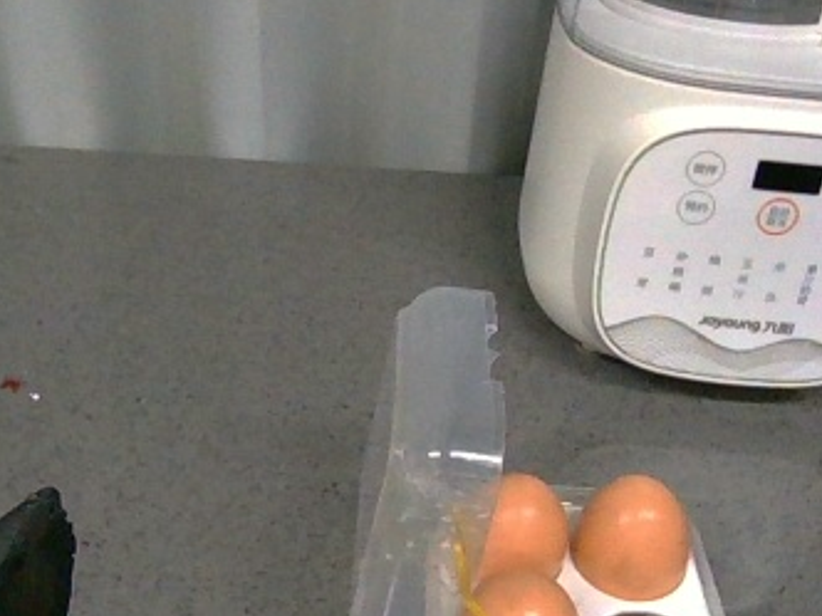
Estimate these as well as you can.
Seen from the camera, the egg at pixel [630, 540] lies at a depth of 35.1cm.
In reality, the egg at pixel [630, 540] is 4.1cm wide.
